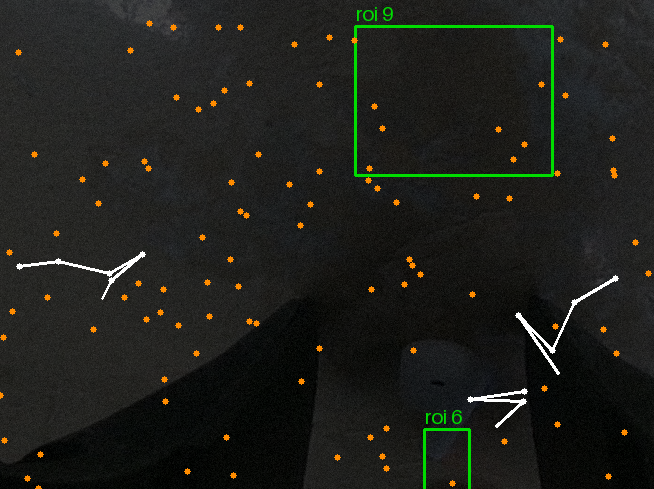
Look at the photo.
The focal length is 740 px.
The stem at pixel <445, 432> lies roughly 3 centimetres from the fingertips.
